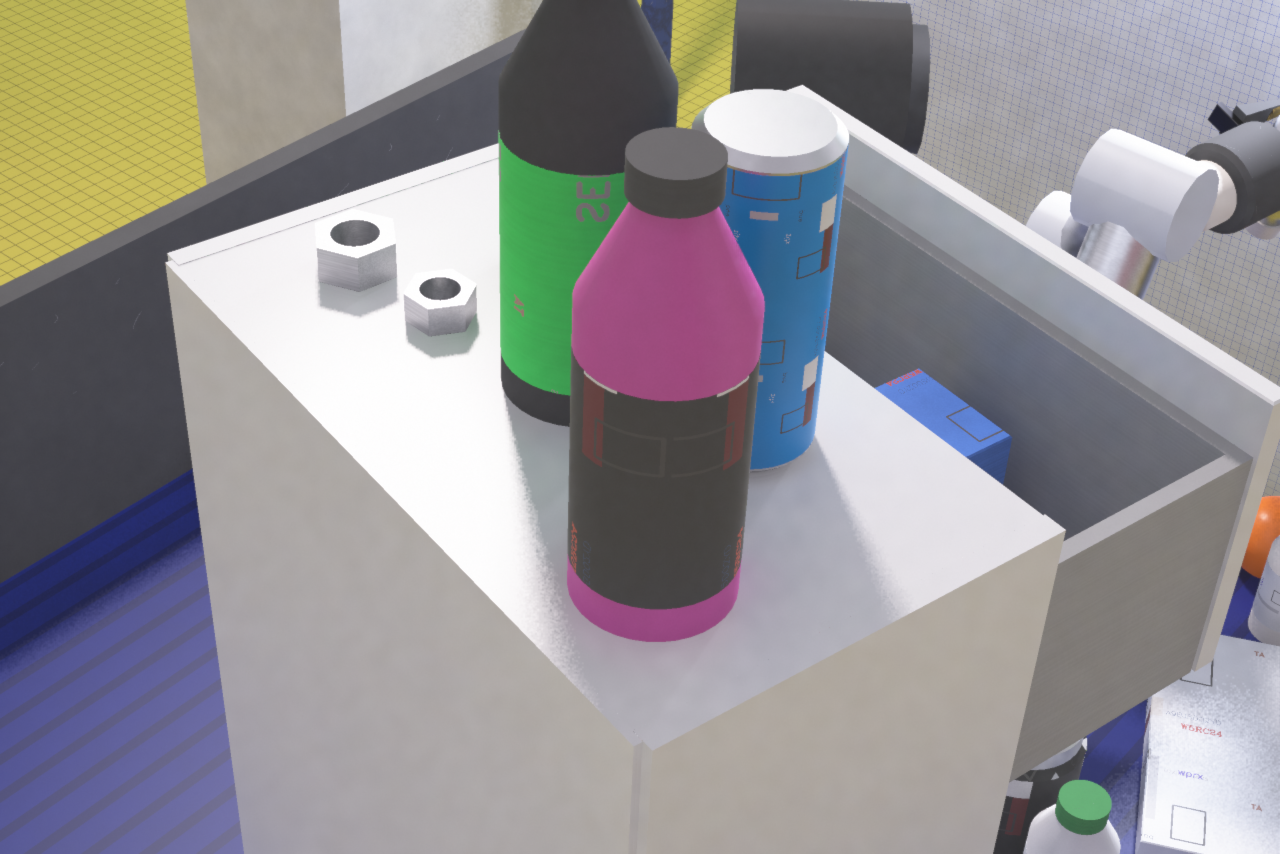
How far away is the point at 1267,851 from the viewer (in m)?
1.23

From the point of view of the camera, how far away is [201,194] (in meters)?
1.41

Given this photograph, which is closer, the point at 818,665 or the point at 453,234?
the point at 818,665

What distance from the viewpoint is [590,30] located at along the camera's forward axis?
66.2cm

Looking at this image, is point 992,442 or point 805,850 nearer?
point 805,850

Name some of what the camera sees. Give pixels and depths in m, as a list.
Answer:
- nut (356,250): 0.806 m

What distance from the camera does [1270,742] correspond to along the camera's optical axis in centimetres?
129.7

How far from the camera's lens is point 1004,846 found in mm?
1215

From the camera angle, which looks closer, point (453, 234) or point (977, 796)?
point (977, 796)

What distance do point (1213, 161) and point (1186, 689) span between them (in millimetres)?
360

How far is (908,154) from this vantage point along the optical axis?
3.086 feet

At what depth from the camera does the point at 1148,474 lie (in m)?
0.86

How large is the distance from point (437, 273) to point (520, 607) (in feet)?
0.60

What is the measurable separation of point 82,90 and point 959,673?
2975mm

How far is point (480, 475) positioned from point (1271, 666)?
0.81 metres

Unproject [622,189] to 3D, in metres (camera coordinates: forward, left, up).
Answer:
(0.687, 0.006, 0.082)

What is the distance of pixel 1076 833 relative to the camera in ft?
3.71

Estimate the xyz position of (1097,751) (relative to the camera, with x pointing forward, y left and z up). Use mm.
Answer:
(1316, -303, -215)
